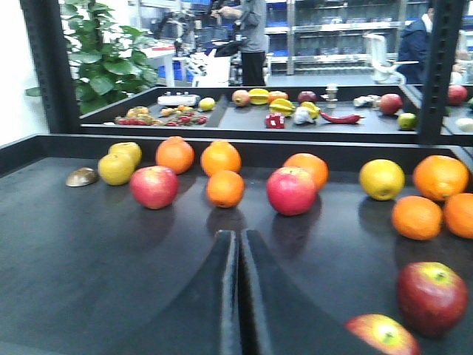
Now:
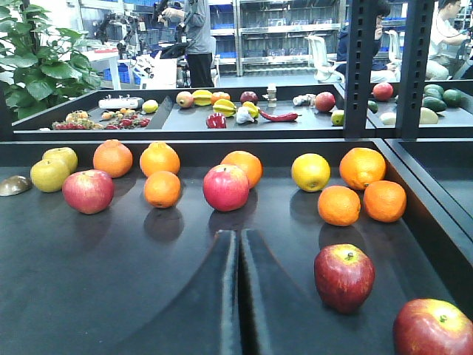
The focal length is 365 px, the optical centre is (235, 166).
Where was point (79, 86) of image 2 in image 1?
[137, 82]
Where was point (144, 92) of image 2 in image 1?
[201, 90]
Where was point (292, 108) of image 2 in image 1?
[352, 109]
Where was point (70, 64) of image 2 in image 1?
[130, 61]
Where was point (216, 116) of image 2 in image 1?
[274, 116]
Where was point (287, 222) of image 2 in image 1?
[357, 232]
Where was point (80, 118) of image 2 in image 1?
[141, 114]
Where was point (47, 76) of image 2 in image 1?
[109, 72]
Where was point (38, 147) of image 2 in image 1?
[103, 141]
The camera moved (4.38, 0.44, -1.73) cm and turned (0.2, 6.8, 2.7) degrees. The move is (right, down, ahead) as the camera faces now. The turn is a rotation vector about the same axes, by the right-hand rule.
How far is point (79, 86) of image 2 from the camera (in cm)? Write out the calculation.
In image 1: (137, 82)
Lens distortion: small
With the camera's turn undone = (137, 82) rotated by (-0.2, -6.8, -2.7) degrees = (85, 86)
Parallax in x = 85 - 79 = 6 px, too small to triangulate
Depth ≈ 251.0 cm
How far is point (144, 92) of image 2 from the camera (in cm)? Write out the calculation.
In image 1: (201, 90)
Lens distortion: small
With the camera's turn undone = (201, 90) rotated by (-0.2, -6.8, -2.7) degrees = (153, 93)
Parallax in x = 153 - 144 = 9 px, too small to triangulate
Depth ≈ 176.0 cm
